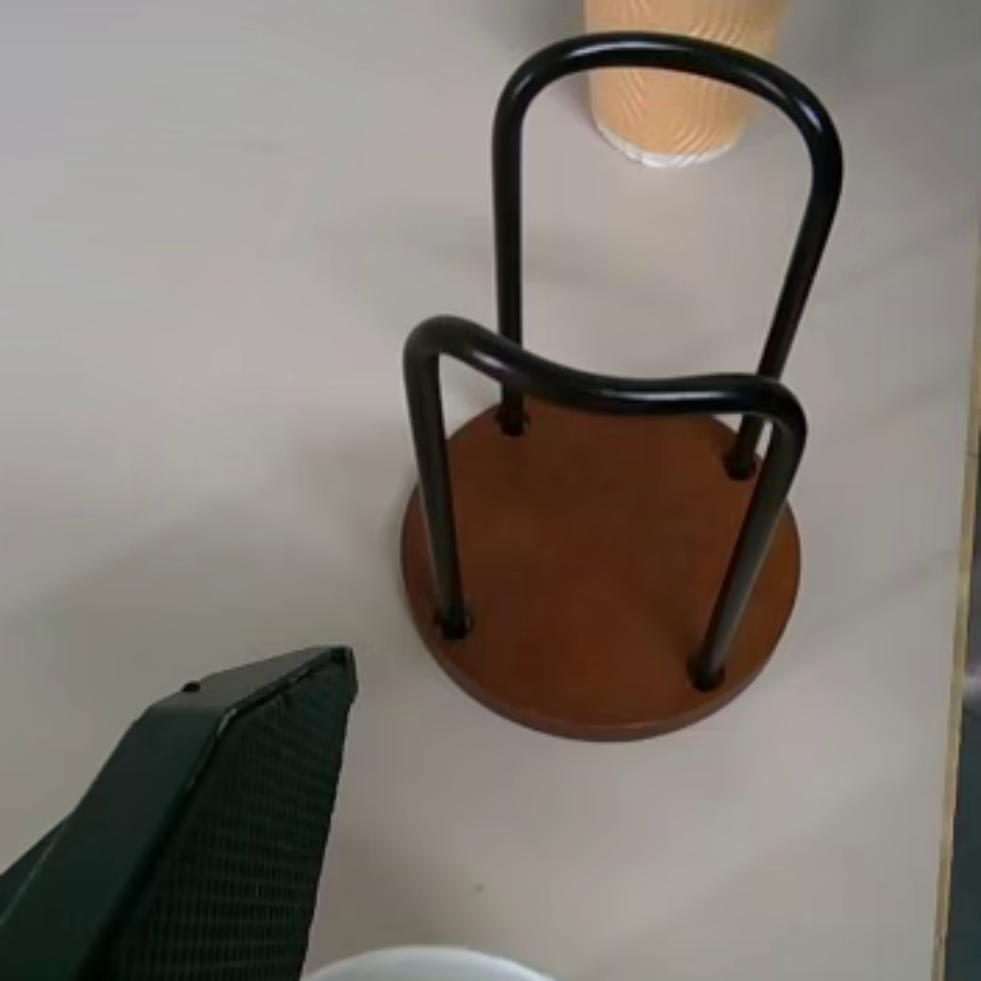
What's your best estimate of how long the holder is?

Probably 0.154 metres.

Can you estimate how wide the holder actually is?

Just about 0.065 metres.

